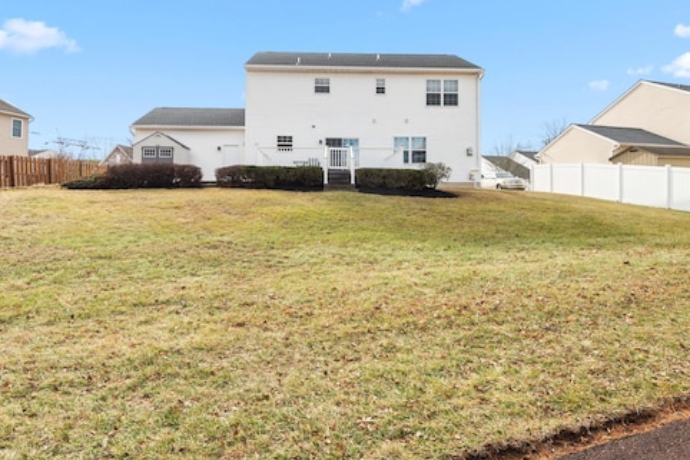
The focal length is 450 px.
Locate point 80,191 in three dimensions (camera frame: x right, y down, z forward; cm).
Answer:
(-860, -128, 1469)

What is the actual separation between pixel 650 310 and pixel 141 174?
1517 centimetres

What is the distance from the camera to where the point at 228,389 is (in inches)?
142

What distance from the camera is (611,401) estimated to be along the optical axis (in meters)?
3.53

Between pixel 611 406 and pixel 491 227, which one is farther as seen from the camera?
pixel 491 227

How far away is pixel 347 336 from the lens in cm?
463

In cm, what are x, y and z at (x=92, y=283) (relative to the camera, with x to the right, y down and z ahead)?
(-344, 71, 621)

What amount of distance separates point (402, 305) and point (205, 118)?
75.4 feet

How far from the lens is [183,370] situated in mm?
3879

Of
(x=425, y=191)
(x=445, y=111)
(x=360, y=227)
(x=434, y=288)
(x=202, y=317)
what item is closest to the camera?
(x=202, y=317)

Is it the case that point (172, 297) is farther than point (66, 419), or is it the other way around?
point (172, 297)

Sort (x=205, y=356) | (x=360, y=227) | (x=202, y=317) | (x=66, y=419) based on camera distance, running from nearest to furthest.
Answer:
(x=66, y=419), (x=205, y=356), (x=202, y=317), (x=360, y=227)

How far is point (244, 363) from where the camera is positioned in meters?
4.03

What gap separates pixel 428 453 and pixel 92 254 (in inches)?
265

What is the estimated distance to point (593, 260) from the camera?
26.4ft

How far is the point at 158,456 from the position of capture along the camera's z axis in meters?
2.79

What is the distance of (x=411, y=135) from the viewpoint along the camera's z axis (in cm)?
2312

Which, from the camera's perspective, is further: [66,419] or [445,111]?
[445,111]

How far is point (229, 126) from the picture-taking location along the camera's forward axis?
24.5 meters

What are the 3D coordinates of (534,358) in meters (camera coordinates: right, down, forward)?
(1.71, 1.16, 4.19)

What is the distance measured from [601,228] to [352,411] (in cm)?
1069

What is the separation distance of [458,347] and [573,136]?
30.9m

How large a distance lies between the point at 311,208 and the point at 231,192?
12.3ft
